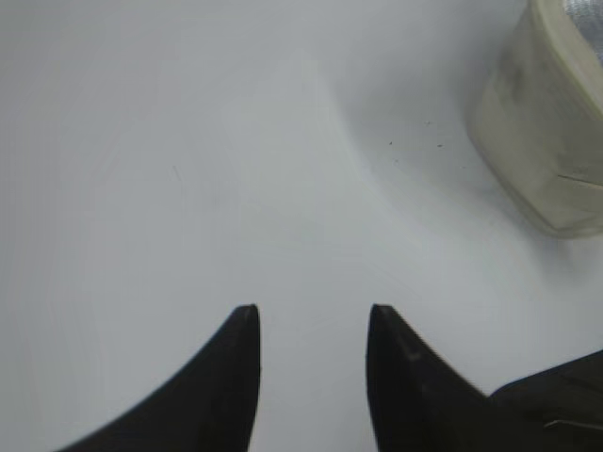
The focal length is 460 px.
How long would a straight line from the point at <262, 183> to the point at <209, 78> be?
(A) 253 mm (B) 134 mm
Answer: B
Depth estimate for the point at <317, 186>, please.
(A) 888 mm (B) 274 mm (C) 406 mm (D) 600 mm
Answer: C
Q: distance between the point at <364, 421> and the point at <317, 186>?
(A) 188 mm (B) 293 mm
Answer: A
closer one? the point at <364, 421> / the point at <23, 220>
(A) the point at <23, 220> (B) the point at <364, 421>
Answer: B
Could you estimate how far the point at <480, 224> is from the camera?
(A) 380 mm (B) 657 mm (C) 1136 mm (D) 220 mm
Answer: A
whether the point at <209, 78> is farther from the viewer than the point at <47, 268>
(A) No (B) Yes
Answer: B
